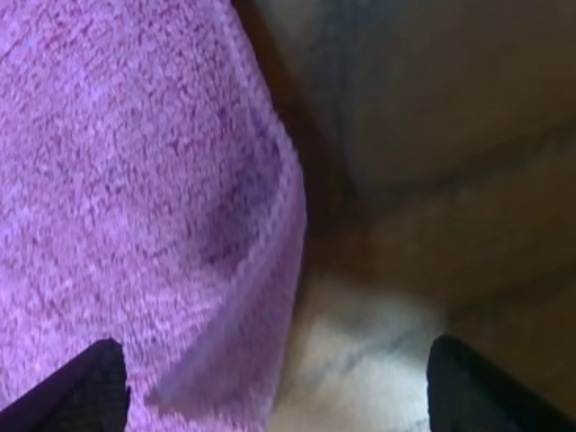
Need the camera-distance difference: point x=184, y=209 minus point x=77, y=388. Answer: About 1.3 in.
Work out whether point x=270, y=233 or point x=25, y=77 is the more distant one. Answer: Point x=25, y=77.
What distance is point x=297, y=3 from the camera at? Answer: About 3.9 in.
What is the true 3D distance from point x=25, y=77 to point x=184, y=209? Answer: About 2.2 in.
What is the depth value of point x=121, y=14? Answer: About 4.3 in.
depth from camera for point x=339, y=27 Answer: About 3.8 in.
